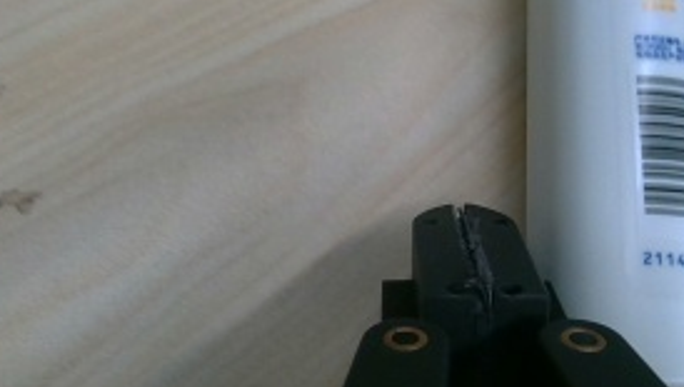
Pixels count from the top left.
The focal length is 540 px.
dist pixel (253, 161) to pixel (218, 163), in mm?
I'd say 7 millimeters.

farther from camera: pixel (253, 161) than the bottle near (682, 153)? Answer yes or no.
yes

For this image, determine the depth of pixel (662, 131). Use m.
I'd estimate 0.10 meters.

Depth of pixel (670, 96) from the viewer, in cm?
I'd estimate 10 centimeters.

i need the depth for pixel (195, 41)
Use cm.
The camera is 13 centimeters from pixel (195, 41).

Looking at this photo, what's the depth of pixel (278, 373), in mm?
It's about 109 millimeters away.

